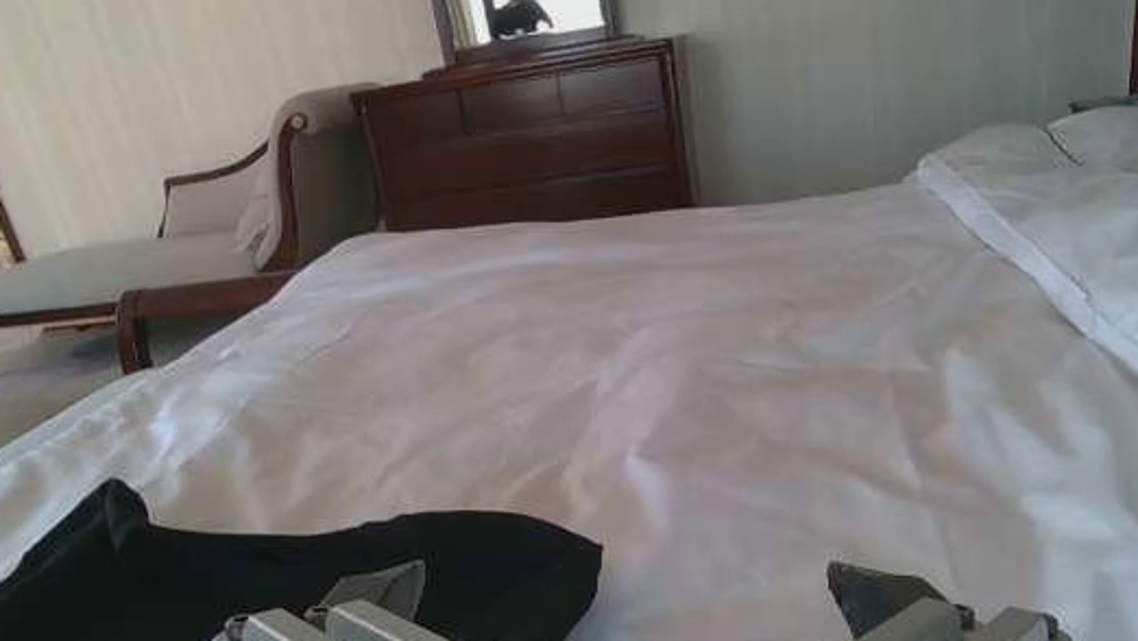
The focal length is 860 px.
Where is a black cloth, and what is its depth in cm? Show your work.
Location: (517, 18)
Edges: (493, 20), (545, 13)
Apparent span = √((545 − 493)² + (20 − 13)²) = 52 px
Actual span ≈ 20.5 cm
Distance = focal length × actual span / apparent span = 860 × 20.5 / 52 = 339.0 cm
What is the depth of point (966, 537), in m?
0.517
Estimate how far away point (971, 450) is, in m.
0.604
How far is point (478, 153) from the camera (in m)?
3.062
